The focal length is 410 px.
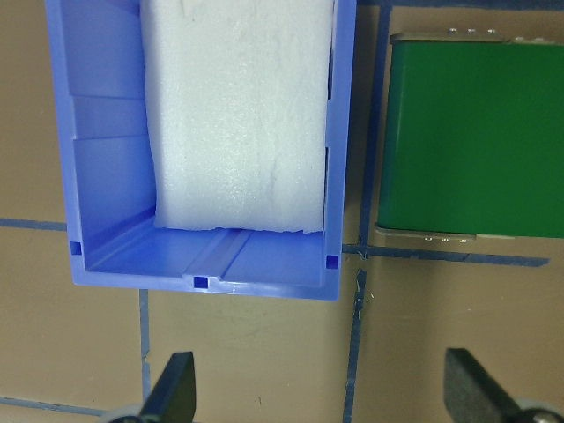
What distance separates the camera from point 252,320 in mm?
458

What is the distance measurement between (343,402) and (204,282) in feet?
0.878

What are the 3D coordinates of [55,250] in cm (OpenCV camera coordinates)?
(-26.0, 4.3, 46.3)

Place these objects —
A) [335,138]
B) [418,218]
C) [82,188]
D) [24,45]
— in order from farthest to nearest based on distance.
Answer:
[24,45] > [418,218] > [82,188] > [335,138]

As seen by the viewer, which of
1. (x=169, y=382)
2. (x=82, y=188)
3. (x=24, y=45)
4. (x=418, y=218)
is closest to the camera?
(x=169, y=382)

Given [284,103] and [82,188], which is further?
[284,103]

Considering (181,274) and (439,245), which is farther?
(439,245)

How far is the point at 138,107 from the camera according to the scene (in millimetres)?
376

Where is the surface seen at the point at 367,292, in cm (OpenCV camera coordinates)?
(8.8, 8.4, 43.6)

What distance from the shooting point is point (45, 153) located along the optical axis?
0.438 metres

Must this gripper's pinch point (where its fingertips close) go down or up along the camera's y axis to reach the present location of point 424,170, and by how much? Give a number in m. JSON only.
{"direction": "up", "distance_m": 0.092}

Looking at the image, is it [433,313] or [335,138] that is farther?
[433,313]

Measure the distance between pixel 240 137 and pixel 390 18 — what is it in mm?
177

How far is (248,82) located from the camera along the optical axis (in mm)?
370

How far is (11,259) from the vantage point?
47.1cm

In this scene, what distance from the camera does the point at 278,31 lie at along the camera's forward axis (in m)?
0.358

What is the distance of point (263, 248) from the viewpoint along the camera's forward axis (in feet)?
1.185

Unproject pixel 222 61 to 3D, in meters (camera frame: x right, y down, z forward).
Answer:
(-0.056, -0.137, 0.369)

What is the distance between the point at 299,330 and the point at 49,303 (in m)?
0.294

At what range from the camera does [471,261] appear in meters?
0.417

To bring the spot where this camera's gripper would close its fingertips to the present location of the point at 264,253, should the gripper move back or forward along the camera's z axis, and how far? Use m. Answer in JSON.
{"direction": "forward", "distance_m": 0.192}

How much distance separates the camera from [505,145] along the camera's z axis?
1.054 ft

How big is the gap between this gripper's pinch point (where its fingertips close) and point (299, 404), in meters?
0.356

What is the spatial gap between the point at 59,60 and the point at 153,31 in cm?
11.3

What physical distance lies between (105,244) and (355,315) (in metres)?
0.264

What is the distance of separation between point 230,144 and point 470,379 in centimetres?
30.4

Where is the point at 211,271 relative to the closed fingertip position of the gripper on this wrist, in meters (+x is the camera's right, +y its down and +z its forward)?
(-0.067, -0.013, 0.149)
